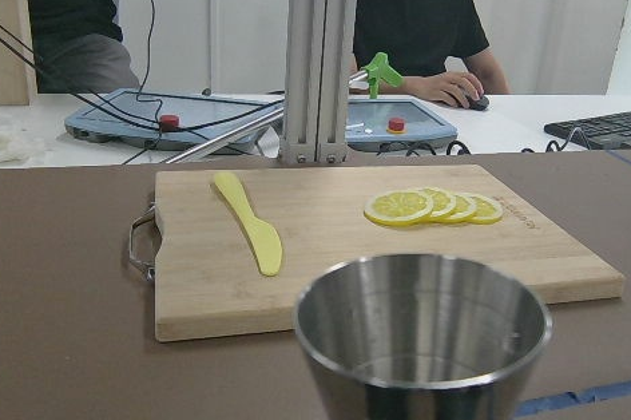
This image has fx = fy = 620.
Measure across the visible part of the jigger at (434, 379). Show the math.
Real span ≈ 5.7 cm
Opposite edges: (314, 379), (526, 379)
Span in pixels = 526 - 314 = 212 px
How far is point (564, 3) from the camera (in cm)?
251.2
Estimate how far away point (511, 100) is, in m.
1.480
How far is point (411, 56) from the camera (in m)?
1.729
